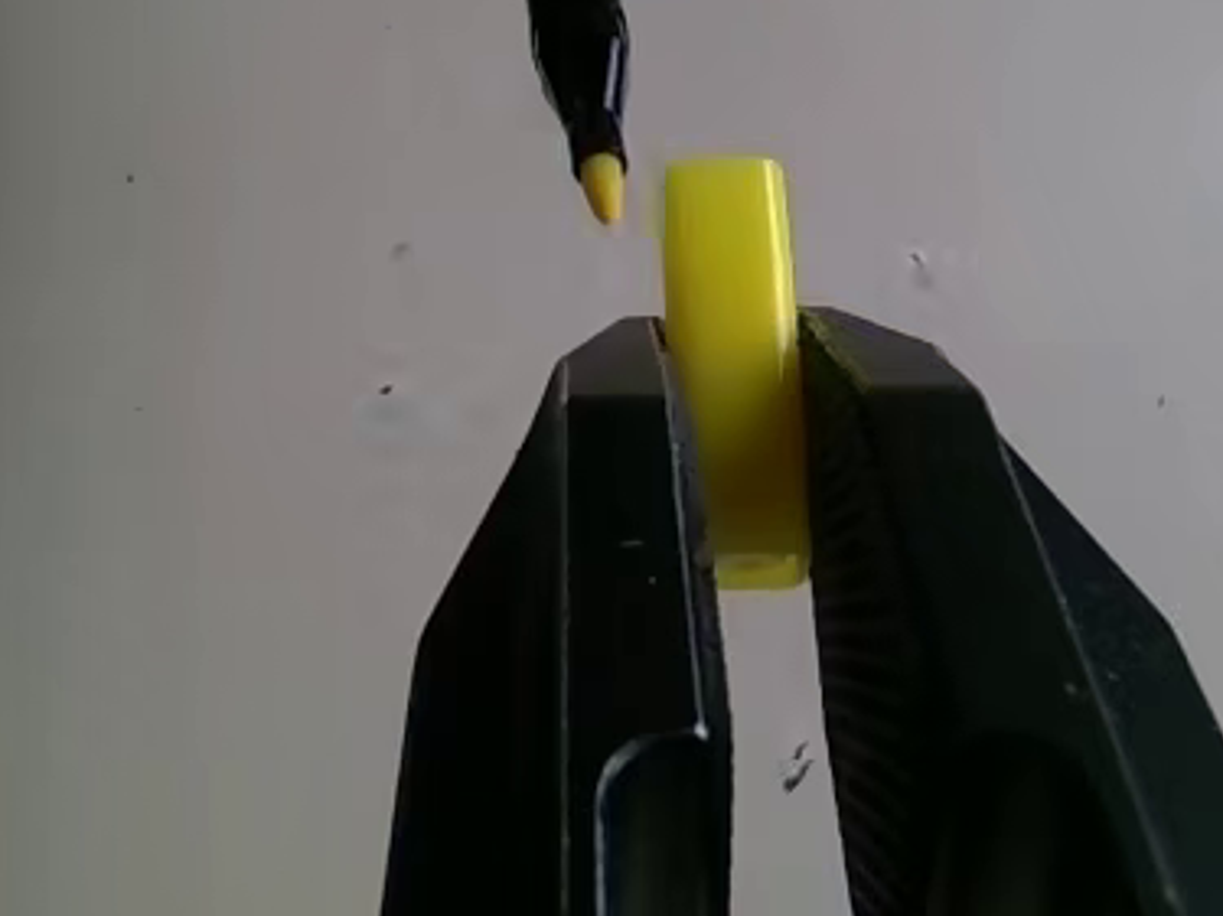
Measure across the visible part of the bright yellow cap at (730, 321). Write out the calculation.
Physical span ≈ 3.3 cm
Endpoints: (720, 157), (748, 589)
Apparent span = √((748 − 720)² + (589 − 157)²) = 433 px
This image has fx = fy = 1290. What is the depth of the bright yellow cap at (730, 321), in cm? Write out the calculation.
Depth = focal length × physical span / apparent span = 1290 × 3.3 / 433 = 9.8 cm
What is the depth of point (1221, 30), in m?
0.29
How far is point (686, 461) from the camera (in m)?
0.08
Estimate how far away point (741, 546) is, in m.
0.09
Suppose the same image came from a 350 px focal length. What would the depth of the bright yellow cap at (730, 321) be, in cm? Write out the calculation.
Depth = focal length × physical span / apparent span = 350 × 3.3 / 433 = 2.7 cm
